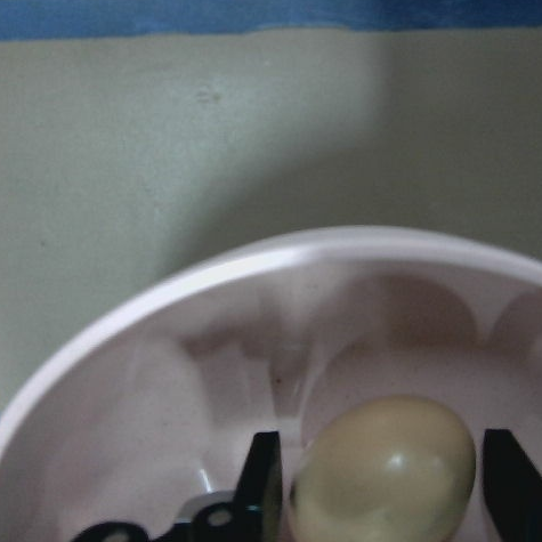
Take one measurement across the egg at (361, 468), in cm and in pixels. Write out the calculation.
True size ≈ 5.0 cm
Edges: (298, 468), (474, 468)
Apparent size = 474 − 298 = 176 px
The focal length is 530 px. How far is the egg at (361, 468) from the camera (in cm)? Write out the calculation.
Depth = focal length × true size / apparent size = 530 × 5.0 / 176 = 15.1 cm
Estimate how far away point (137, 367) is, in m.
0.124
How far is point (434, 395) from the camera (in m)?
0.167
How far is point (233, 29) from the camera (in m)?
0.133
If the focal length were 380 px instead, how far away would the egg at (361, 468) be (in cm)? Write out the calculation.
Depth = focal length × true size / apparent size = 380 × 5.0 / 176 = 10.8 cm
